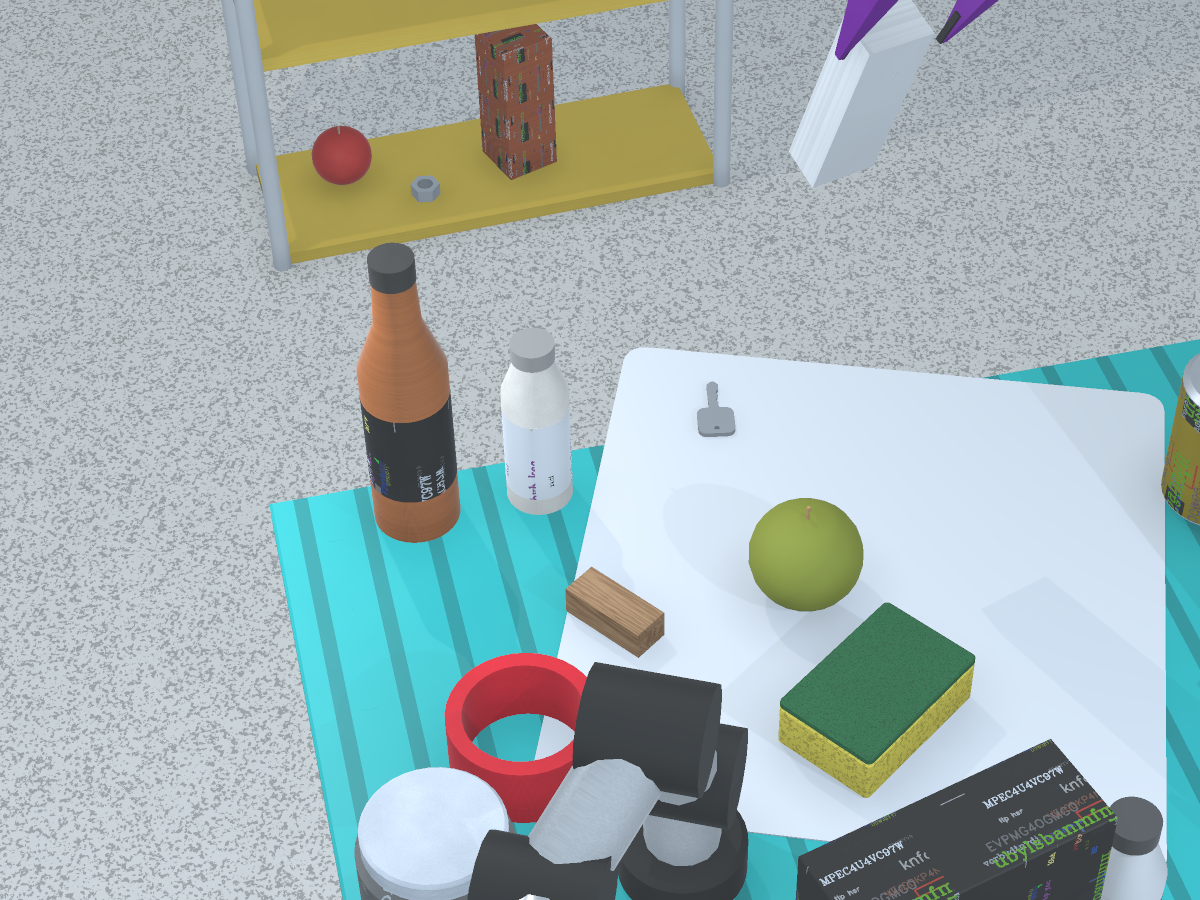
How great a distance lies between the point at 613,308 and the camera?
2969mm

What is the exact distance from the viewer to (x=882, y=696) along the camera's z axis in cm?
151.9

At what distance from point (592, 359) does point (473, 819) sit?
1.614 meters

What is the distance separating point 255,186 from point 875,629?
1770 millimetres

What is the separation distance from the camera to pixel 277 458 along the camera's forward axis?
2.798 metres

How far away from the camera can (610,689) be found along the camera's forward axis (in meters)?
1.235

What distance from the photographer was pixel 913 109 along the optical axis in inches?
127.48

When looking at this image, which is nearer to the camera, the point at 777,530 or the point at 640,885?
the point at 640,885

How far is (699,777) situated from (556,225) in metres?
1.911

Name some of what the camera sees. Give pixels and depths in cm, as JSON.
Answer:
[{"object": "sponge", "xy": [876, 699], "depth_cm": 151.7}, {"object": "key", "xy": [715, 416], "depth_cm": 175.1}]

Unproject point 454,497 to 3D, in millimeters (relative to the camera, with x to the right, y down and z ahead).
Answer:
(-100, 33, 1671)

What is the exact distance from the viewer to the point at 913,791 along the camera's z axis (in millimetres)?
1517

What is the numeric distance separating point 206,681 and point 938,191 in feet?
3.810

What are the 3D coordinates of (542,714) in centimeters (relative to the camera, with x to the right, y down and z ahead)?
(-3.7, 17.0, 156.5)

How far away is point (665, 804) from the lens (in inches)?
54.63

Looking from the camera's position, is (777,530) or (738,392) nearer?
(777,530)

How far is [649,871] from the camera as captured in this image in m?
1.436

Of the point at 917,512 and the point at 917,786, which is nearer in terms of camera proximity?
the point at 917,786
